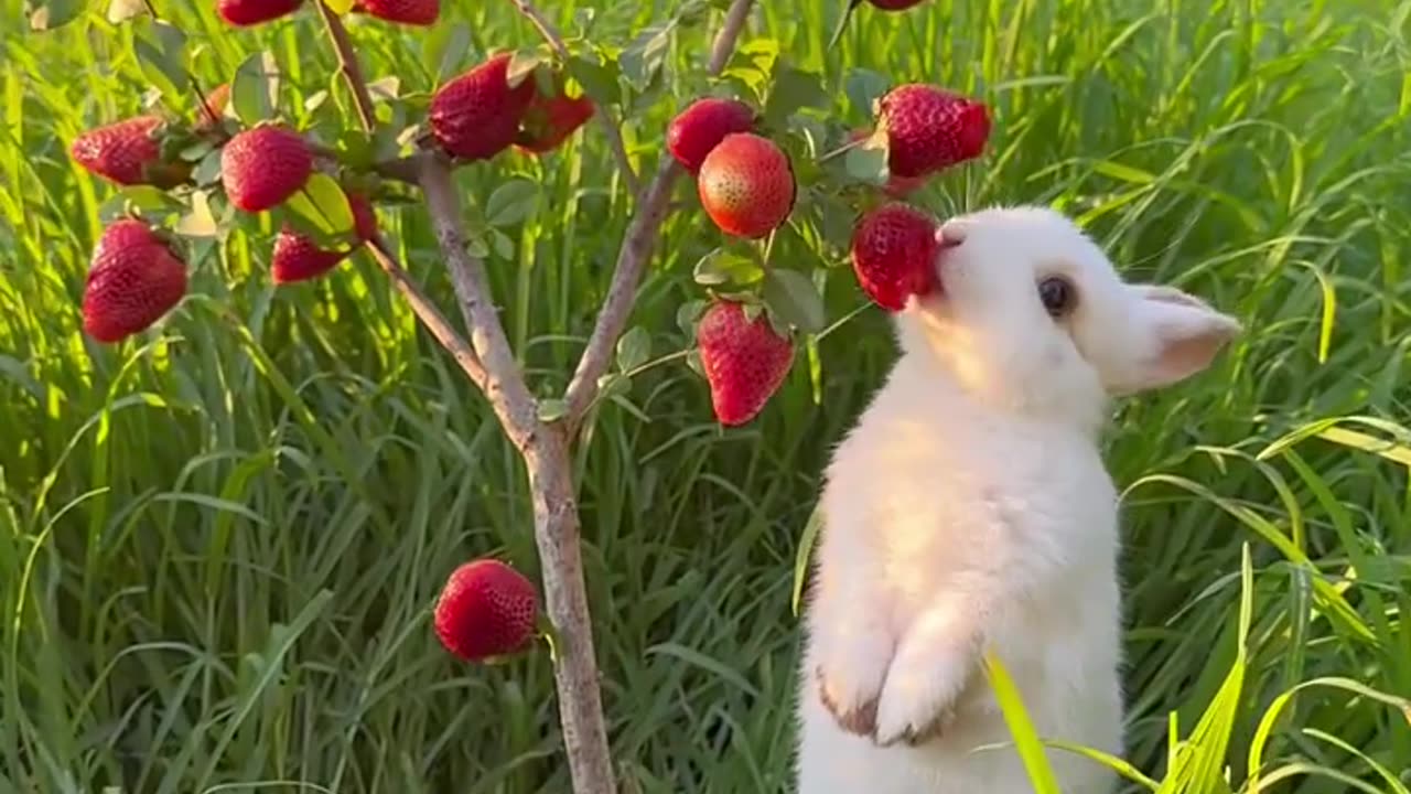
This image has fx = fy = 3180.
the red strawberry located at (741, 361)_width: 1.0 in
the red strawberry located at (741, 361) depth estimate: 35.6 in
